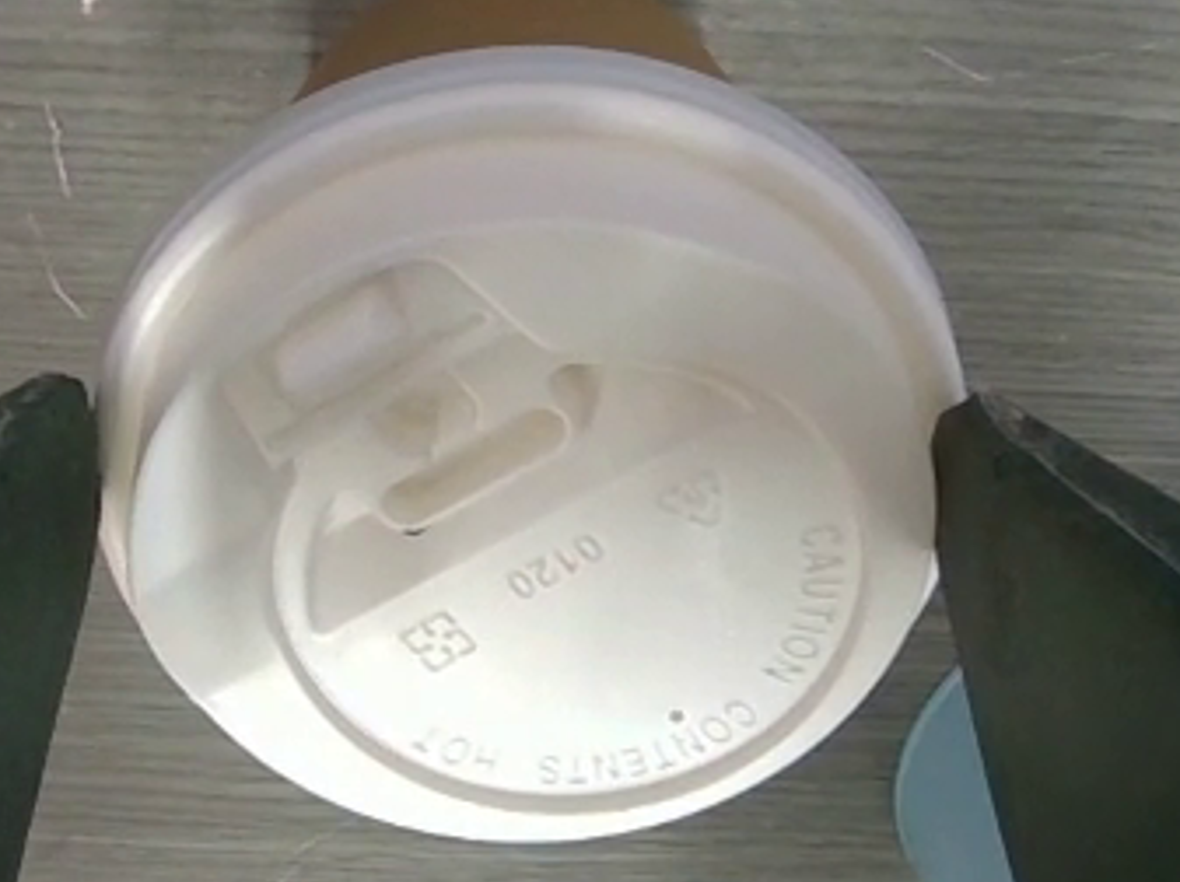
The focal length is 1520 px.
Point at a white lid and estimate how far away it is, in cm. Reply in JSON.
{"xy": [533, 369], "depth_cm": 13.2}
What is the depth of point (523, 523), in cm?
13.8
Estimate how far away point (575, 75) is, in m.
0.131
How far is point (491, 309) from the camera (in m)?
0.129
